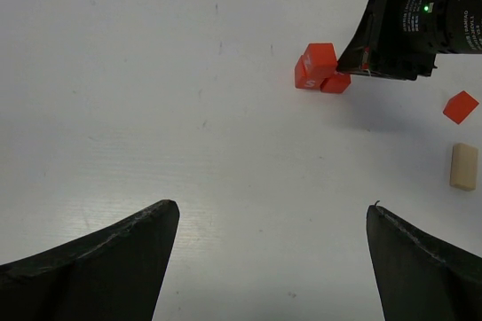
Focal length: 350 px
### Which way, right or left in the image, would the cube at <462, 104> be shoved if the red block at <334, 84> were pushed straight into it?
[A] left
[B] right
[B]

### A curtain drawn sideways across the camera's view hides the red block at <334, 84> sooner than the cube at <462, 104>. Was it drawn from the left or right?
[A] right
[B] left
[B]

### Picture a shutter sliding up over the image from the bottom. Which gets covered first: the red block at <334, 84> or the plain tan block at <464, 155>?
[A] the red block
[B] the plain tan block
[B]

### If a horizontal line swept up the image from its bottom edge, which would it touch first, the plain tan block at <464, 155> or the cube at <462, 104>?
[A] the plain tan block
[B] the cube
[A]

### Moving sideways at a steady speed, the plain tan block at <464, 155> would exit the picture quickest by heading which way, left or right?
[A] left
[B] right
[B]

